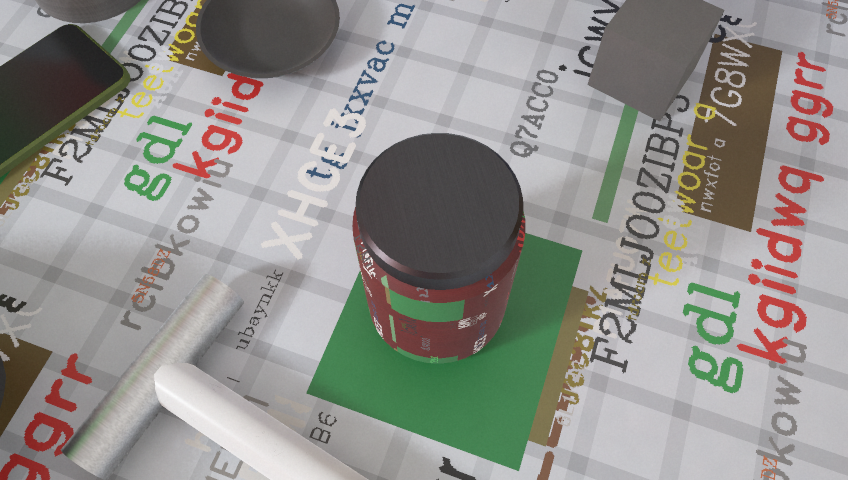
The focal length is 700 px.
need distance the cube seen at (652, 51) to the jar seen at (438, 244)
Approximately 21.1 centimeters.

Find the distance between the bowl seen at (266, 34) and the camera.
Approximately 48.1 centimeters.

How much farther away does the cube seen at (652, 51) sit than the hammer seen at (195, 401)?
Approximately 6.2 centimeters.

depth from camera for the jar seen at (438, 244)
Approximately 28.5 centimeters.

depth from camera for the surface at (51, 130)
Approximately 44.2 centimeters.

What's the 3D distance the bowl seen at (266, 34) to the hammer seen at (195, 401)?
Approximately 25.9 centimeters.

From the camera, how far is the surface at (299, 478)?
Approximately 33.2 centimeters.

